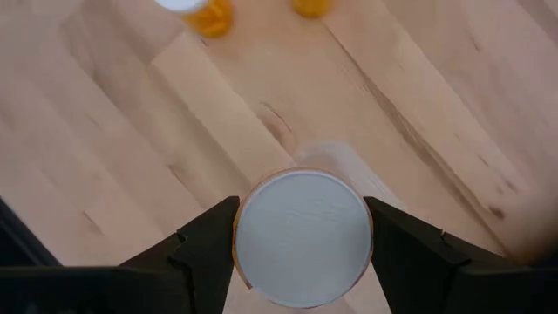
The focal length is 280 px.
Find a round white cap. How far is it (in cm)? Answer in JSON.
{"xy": [302, 240], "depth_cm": 9.1}
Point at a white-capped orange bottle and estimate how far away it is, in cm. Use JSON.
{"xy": [206, 14], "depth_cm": 20.5}
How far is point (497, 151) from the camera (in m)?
0.231
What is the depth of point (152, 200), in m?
0.255
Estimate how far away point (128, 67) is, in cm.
24.6
